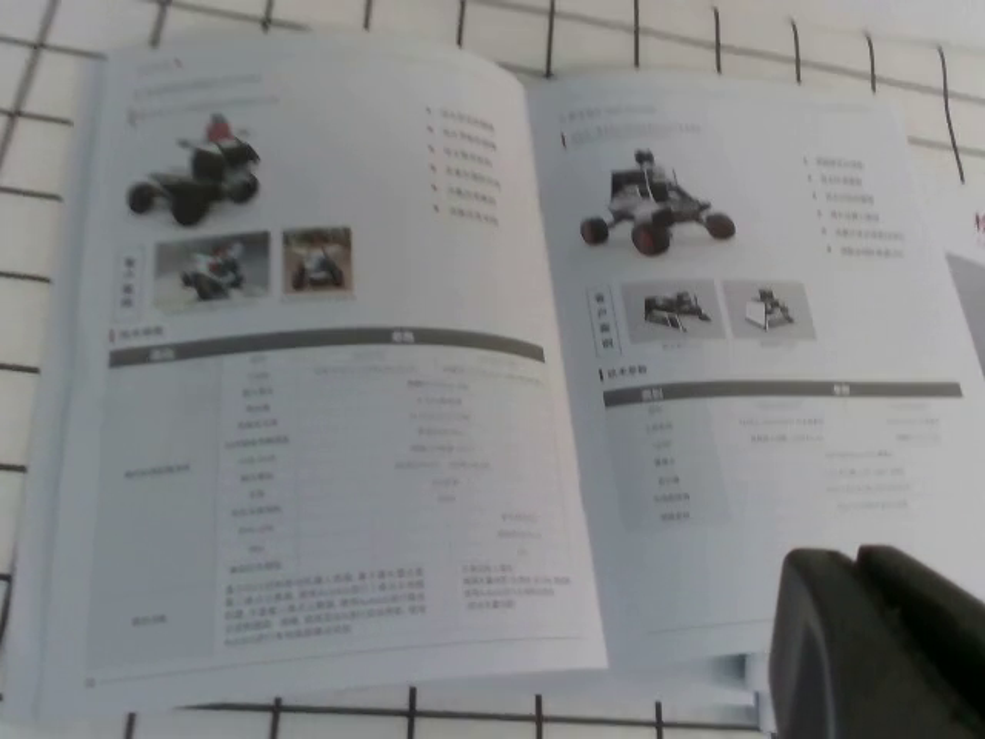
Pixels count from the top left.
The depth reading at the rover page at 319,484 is 0.376 metres.
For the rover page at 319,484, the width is 0.206 metres.
